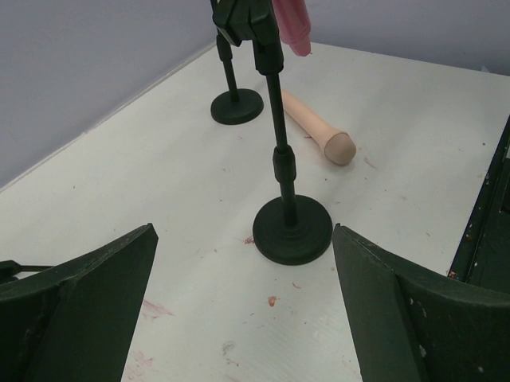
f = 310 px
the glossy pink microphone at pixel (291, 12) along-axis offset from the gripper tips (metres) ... 0.213
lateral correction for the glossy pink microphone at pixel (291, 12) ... right
